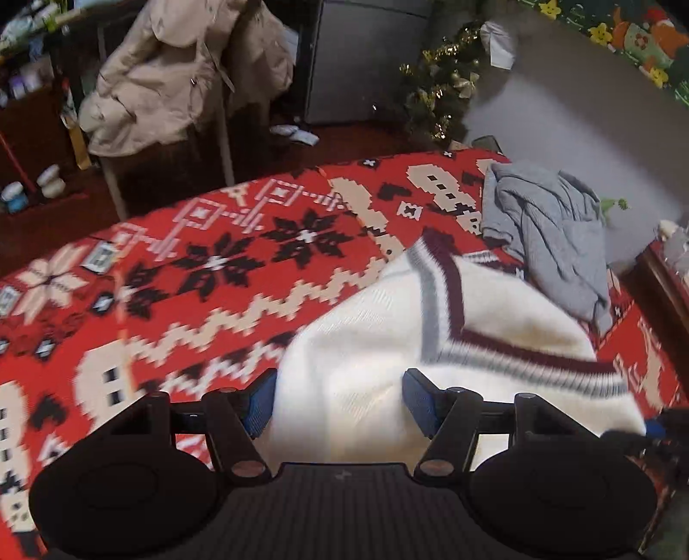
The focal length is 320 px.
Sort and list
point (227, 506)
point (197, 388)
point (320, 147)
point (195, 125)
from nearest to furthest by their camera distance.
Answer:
point (227, 506), point (197, 388), point (195, 125), point (320, 147)

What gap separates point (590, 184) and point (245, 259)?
43.38 inches

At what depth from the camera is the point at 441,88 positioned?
1004 millimetres

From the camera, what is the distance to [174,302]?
0.217 meters

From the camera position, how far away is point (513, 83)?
0.866 m

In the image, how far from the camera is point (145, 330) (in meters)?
0.200

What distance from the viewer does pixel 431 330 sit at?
155 mm

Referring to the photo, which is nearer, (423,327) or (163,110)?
(423,327)

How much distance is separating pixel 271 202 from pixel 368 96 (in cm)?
130.0

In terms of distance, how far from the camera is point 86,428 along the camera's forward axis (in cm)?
15.1

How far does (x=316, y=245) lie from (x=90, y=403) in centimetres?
21.9

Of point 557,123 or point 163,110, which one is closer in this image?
point 163,110

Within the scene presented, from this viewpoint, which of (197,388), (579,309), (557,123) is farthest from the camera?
(557,123)

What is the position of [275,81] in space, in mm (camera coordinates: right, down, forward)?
(-195, -627, 744)

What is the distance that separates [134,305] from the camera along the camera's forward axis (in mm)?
209

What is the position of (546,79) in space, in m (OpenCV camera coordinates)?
(0.699, -0.765, 0.739)

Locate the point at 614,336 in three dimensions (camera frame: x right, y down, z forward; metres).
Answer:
(0.307, 0.039, 0.266)

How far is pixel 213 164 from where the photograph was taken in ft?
3.552

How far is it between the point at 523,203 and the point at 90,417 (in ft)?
1.440

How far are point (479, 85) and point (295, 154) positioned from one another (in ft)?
2.692

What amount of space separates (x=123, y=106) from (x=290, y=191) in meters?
0.561

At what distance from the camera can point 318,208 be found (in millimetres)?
293

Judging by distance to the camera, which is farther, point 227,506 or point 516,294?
point 516,294
